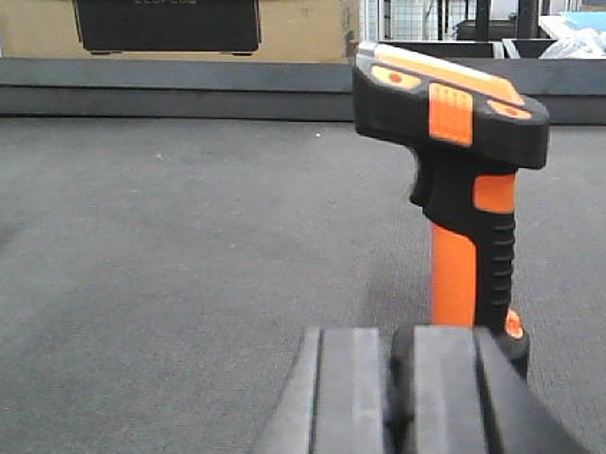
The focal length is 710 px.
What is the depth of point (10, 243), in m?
0.580
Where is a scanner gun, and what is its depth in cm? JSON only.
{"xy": [460, 196], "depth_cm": 34.7}
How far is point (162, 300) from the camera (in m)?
0.489
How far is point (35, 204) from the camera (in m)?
0.664
